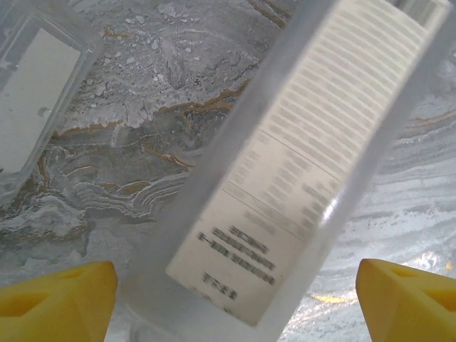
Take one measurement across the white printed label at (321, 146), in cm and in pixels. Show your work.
Actual size ≈ 3.3 cm
Endpoints: (267, 112), (352, 167)
Size in the image = √((352 - 267)² + (167 - 112)²) = 101 px
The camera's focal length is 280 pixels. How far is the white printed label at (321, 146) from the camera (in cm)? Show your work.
Distance from the camera = focal length · actual size / size in the image = 280 · 3.3 / 101 = 9.1 cm
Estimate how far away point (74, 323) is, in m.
0.071
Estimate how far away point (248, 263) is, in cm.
8.8
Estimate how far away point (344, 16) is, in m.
0.091
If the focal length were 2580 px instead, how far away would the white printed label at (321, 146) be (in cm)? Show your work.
Distance from the camera = focal length · actual size / size in the image = 2580 · 3.3 / 101 = 84.3 cm
